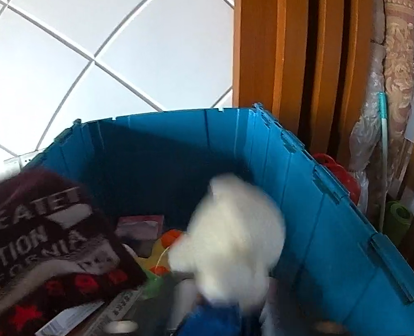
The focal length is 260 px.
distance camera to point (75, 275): 18.1 centimetres
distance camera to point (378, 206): 100.4 centimetres
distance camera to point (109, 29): 67.0 centimetres
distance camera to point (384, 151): 88.5 centimetres
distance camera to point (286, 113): 78.3 centimetres
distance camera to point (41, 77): 66.6 centimetres
